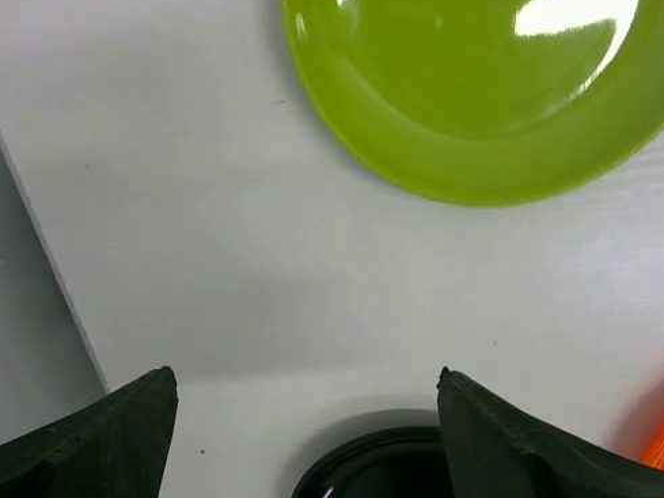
> Toward which side of the image, left or right, must the lime green plate at (480, 98) move to be horizontally centred?
left
> would the gripper's fingertips end up short of the lime green plate at (480, 98) after going 3 inches forward? Reply YES or NO.
YES
